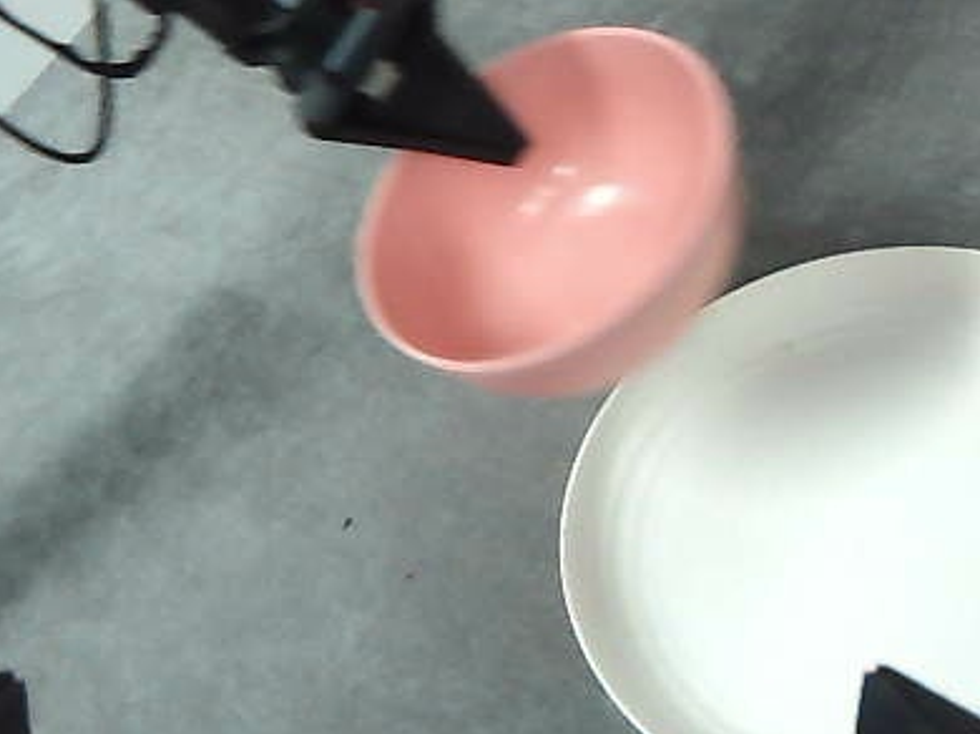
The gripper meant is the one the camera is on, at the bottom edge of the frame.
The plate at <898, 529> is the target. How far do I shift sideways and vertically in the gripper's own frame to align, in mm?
146 right; 89 down
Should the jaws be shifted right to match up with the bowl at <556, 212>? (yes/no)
Yes
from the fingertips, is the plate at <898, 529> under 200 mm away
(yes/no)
No
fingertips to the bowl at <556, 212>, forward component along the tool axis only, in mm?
305
